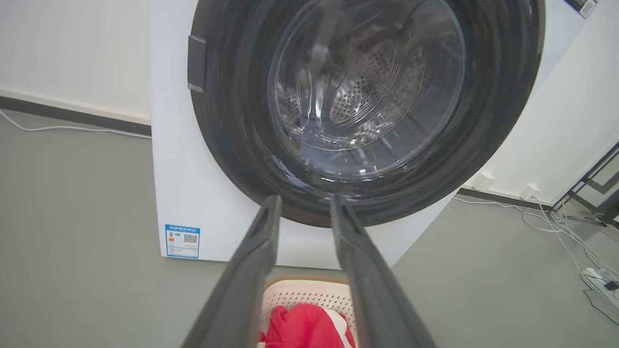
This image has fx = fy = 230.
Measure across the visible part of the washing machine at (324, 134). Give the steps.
True size ≈ 53.9 cm
Opposite edges: (152, 134), (507, 134)
Size in the image = 507 - 152 = 355 px
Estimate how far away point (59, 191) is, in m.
0.599
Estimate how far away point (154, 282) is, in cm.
47.5
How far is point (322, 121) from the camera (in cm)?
39.4
